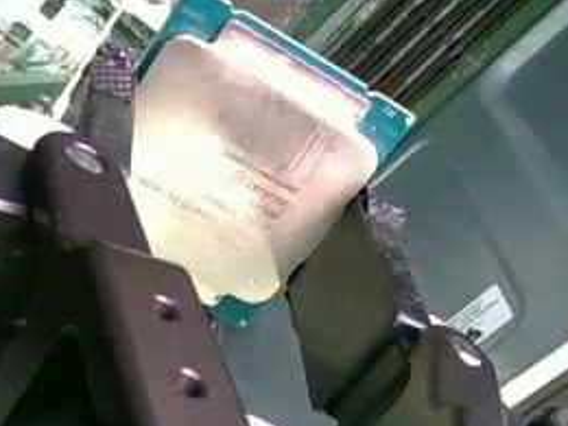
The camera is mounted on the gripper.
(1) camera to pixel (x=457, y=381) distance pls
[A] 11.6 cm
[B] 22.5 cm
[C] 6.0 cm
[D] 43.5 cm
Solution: [A]
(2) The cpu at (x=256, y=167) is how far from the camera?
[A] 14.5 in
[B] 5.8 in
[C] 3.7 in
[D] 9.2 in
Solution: [B]
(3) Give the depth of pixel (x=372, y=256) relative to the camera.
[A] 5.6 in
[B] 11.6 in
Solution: [A]
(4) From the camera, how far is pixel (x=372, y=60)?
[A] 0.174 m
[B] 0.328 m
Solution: [B]
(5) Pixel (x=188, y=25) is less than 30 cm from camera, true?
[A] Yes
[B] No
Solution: [A]
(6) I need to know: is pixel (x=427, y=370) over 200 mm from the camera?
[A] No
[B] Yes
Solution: [A]
